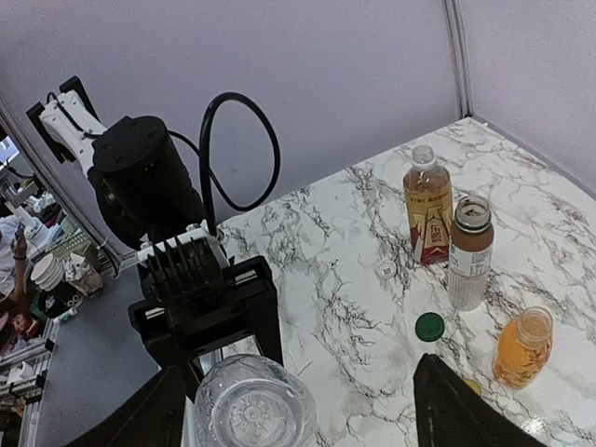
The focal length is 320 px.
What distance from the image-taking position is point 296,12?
0.553 meters

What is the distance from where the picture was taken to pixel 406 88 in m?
0.701

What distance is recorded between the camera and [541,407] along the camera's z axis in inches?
9.66

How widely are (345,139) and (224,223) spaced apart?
0.346 metres

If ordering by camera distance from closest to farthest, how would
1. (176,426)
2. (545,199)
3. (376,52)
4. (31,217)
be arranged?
1. (176,426)
2. (545,199)
3. (376,52)
4. (31,217)

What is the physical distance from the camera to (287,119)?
26.90 inches

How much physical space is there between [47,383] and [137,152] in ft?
2.362

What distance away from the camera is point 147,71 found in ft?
1.805

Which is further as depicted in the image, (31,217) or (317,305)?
(31,217)

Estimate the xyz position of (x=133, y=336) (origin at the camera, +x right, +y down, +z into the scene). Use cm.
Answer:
(-31.2, 23.1, 56.3)

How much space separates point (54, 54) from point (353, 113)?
675 millimetres

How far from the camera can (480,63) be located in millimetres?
611

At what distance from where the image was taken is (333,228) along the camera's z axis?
59.4 centimetres

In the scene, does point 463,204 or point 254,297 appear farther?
point 463,204

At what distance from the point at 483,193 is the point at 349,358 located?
383mm

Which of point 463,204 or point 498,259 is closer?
point 463,204

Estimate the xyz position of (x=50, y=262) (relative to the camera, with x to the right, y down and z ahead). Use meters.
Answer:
(-0.589, 0.101, 0.635)

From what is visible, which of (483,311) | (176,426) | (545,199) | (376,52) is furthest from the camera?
(376,52)

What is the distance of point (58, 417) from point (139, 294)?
0.342 metres

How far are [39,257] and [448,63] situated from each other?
1.587 metres

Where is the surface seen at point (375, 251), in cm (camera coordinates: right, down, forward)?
(14.1, 5.1, 51.6)

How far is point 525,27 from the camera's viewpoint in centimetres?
41.5

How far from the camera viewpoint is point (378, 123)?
0.739 meters
